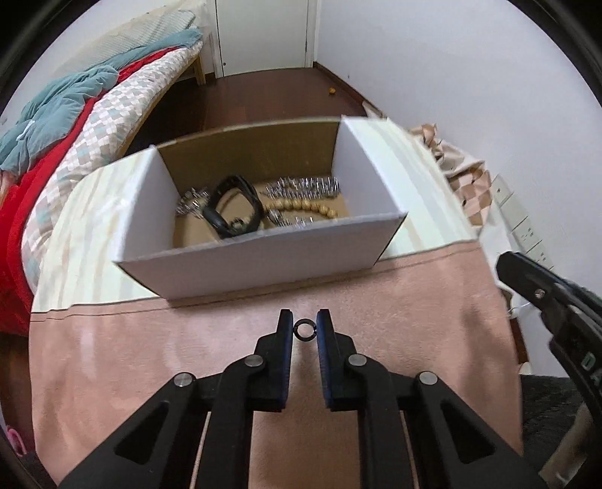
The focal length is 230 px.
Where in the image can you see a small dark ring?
[305,330]

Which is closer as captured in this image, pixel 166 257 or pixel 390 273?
pixel 166 257

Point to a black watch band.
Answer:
(233,211)

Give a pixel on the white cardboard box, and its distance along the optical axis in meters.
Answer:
(263,263), 0.140 meters

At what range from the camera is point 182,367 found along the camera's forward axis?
14.0 cm

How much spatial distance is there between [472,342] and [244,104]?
1.582 m

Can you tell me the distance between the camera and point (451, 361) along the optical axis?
0.147 m

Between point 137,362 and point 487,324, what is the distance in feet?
1.025

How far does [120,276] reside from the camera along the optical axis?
17.0 cm

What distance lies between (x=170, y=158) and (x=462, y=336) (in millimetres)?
306

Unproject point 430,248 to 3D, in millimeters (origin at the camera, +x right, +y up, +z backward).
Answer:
(124, 7, -199)

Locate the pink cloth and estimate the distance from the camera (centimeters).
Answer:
(151, 357), 14.0 centimeters

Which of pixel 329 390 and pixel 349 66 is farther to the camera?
pixel 349 66

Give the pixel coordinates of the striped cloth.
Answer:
(87, 226)

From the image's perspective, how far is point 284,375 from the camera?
0.077 metres

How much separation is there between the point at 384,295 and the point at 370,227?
0.071 meters

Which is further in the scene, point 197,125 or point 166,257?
point 197,125

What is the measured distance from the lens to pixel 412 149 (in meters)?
0.273

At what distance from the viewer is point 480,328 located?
0.525ft

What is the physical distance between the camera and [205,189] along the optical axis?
21.5 centimetres

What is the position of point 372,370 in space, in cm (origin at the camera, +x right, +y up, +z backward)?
(2.5, -4.2, -7.3)

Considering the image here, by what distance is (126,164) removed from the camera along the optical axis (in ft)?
0.826
